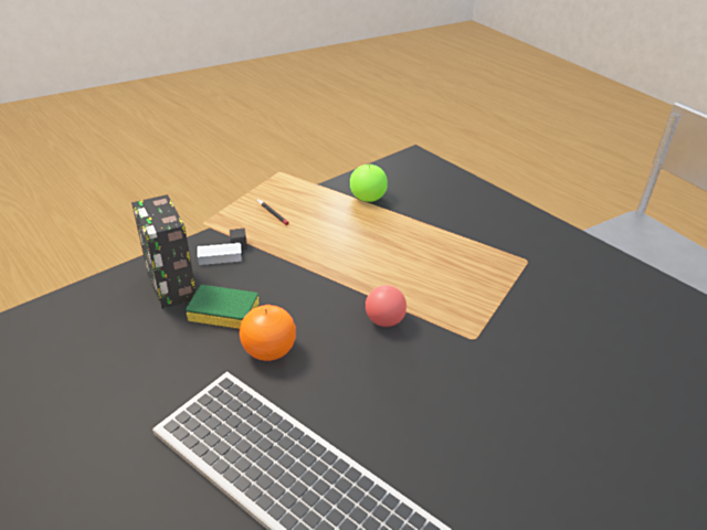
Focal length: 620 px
The distance between the camera and the block at (219, 254) comes out to 110.3 centimetres.
The distance between the lens and the sponge at (221, 306) is 98.6 centimetres.
Out of the spot at (536, 220) and the ball at (386, 306), closest to the camera is the ball at (386, 306).
The real-world distance between the spot at (162, 483) and the sponge at (221, 306) is approximately 30.0 centimetres.
Looking at the box at (165, 250) and the spot at (399, 528), the one further back is the box at (165, 250).
